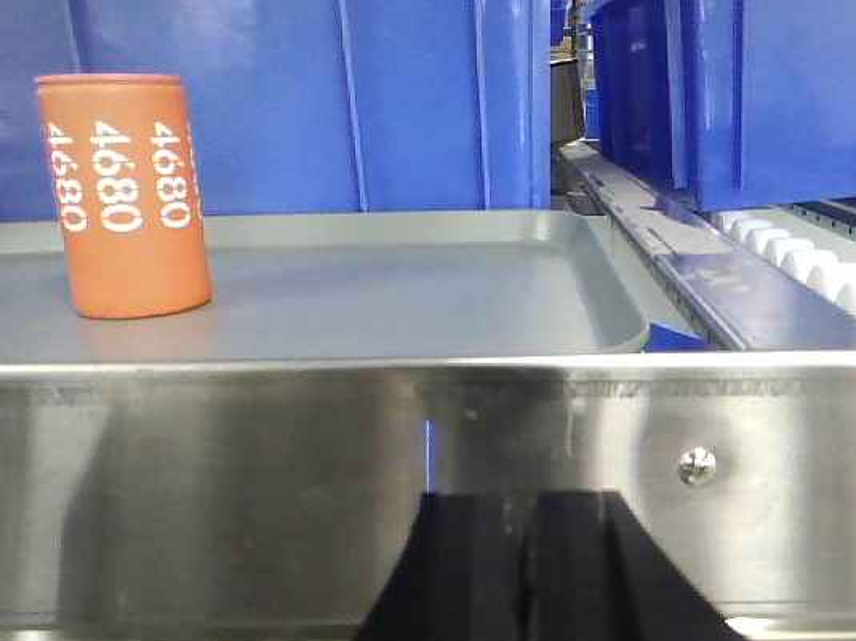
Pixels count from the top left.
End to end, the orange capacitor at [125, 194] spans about 8.3 cm.
